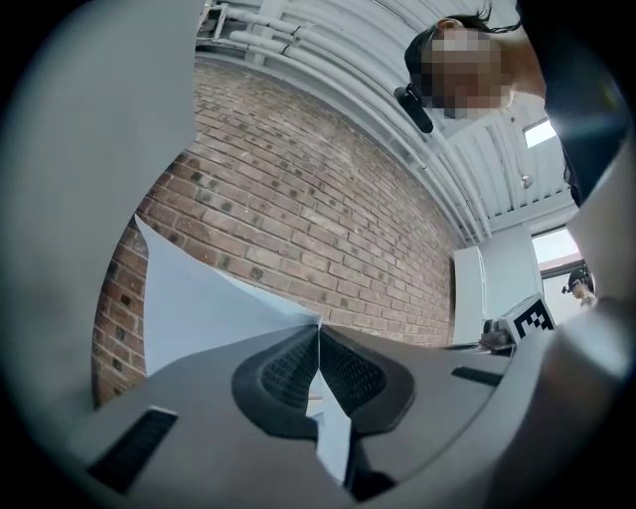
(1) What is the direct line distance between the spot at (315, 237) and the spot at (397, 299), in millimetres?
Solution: 620 millimetres
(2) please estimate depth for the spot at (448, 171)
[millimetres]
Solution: 1208 millimetres
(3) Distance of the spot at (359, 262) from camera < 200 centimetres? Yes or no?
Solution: yes
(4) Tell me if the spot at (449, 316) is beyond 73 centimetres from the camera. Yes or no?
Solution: yes
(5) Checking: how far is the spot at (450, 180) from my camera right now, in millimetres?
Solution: 1231 millimetres
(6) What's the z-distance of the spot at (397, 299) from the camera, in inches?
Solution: 31.7 inches
